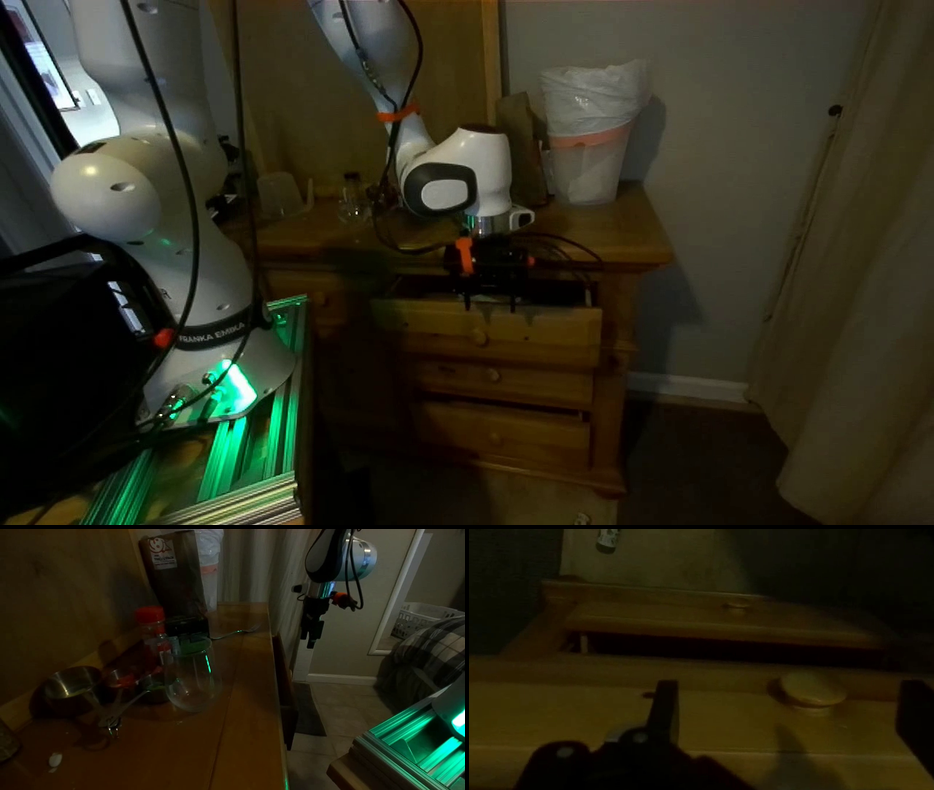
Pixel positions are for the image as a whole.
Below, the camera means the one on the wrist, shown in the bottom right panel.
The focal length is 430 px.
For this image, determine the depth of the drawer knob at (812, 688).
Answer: Looks like 28.1 cm.
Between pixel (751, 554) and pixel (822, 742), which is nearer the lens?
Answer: Pixel (822, 742) is nearer.
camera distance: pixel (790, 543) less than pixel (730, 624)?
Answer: no
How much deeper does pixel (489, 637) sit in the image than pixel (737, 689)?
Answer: Around 62.6 cm, I think.
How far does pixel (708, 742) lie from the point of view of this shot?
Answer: 24.7 cm, roughly.
